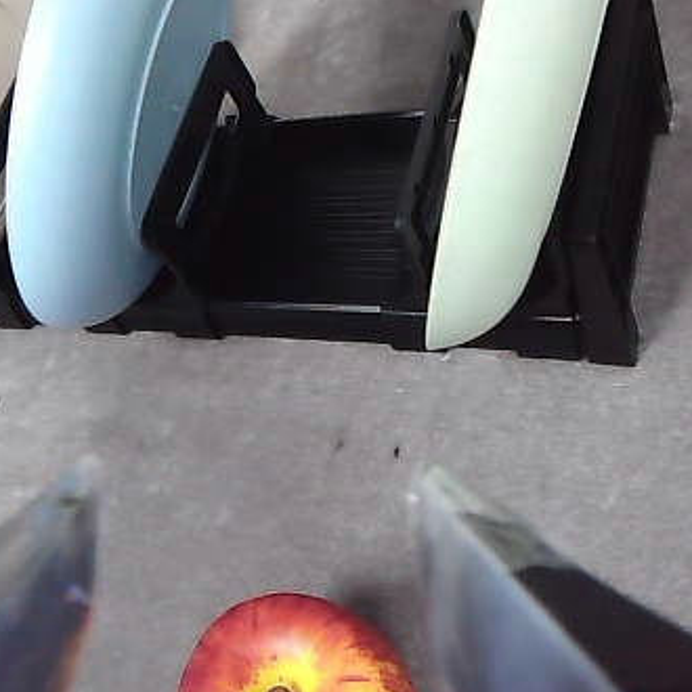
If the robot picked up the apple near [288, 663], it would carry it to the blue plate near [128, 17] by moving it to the left in the frame.
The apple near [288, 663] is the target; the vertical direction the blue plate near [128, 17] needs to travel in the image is down.
